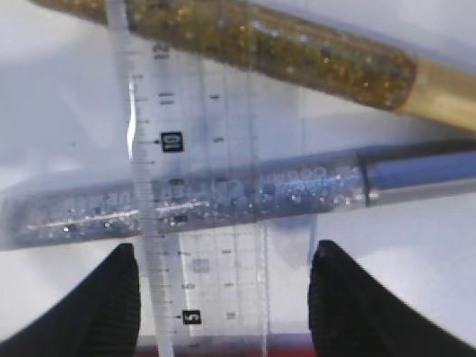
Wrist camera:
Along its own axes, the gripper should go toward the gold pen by 0.5 cm to the left and 6.2 cm up.
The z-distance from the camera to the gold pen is 9.4 cm.
